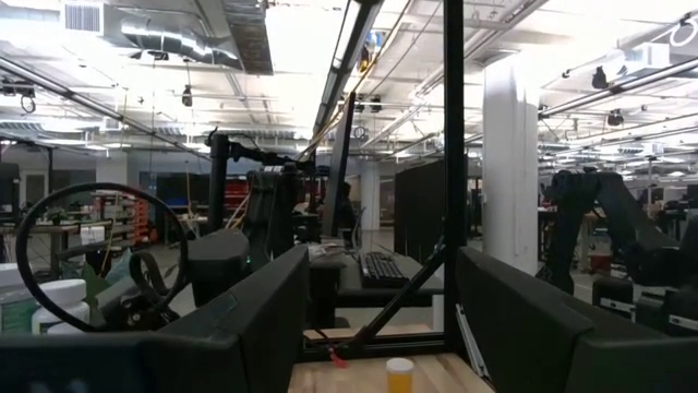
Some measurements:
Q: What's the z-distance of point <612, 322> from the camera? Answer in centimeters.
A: 6.2 cm, roughly.
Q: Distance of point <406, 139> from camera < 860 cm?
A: yes
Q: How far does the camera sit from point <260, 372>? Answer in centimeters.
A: About 6.7 cm from the camera.
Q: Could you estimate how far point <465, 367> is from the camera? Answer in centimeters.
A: Roughly 59.6 cm.
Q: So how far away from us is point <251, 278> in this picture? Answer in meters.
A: It's 0.080 m away.
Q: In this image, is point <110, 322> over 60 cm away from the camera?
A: no
